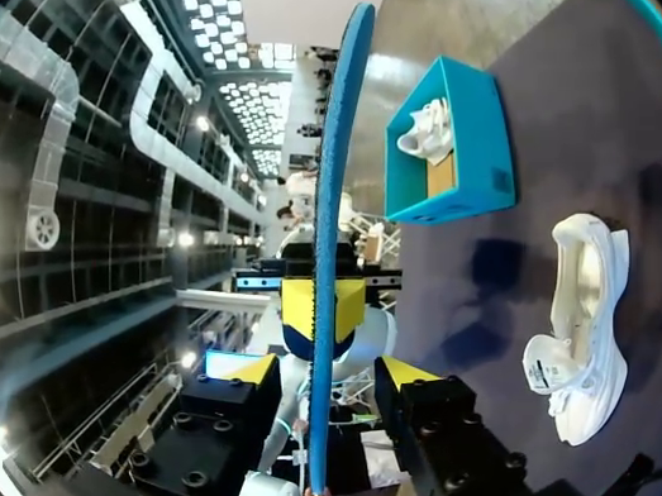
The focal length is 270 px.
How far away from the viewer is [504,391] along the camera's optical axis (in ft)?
1.197

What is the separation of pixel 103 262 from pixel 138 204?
1.591m

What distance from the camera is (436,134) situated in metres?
0.553

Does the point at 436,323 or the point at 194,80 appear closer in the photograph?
the point at 436,323

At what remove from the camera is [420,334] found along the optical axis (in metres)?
0.753

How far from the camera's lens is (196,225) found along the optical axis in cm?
684.0

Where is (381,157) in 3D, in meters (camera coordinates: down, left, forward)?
(-1.362, -0.758, 3.799)

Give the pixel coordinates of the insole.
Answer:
[331,201]

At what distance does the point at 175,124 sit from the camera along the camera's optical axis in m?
5.416

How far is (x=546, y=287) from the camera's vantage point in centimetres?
31.8

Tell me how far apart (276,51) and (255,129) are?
2476 millimetres

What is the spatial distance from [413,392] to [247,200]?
8051mm

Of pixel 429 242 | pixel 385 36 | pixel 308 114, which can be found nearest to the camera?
pixel 429 242

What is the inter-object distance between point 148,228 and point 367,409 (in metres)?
5.869

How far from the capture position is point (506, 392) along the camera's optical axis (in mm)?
357

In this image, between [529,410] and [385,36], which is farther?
[385,36]

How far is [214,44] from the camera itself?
193.36 inches

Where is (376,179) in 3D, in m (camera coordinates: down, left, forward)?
(-1.074, -0.706, 4.010)
